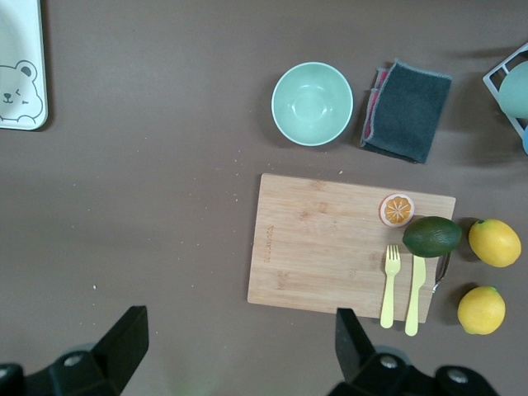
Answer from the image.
(1) Side offset from my fingertips to the cutting board @ <322, 239>, in centimetres? Roughly is fine.
Solution: Should be 11 centimetres to the right.
(2) Estimate the camera's range to the cutting board @ <322, 239>. Use centimetres. Roughly is fine.
Solution: 55 centimetres or so.
